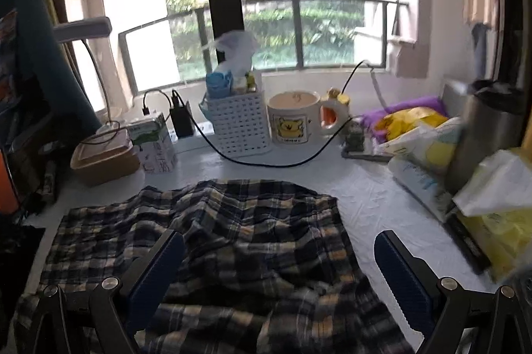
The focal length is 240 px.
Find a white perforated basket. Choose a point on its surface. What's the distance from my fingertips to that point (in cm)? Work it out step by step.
Where the fingertips would meet: pixel (281, 230), depth: about 12.9 cm
White perforated basket: pixel (239, 119), depth: about 39.1 cm
Ahead = object depth - fingertip depth = 39.1 - 12.9 = 26.2 cm
Right of the fingertips: about -6.8 cm
Down from the fingertips: about -11.2 cm
Straight-line distance = sqrt(ahead^2 + right^2 + down^2) = sqrt(26.2^2 + (-6.8)^2 + (-11.2)^2) = 29.3 cm
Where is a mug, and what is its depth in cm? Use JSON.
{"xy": [293, 110], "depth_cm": 39.3}
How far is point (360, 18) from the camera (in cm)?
167.7
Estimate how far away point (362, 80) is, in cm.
186.8
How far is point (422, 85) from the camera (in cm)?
180.0
